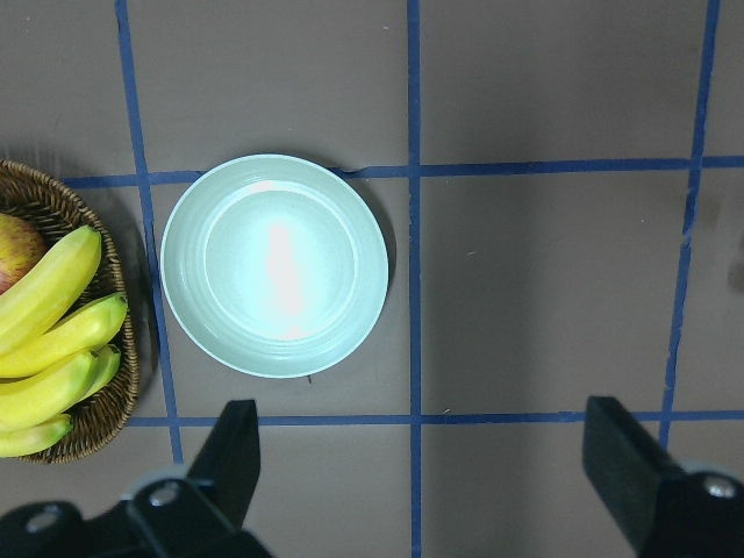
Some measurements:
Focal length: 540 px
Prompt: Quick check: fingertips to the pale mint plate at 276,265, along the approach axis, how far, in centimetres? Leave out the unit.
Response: 32.5

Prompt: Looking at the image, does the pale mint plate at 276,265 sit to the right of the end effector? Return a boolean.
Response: false

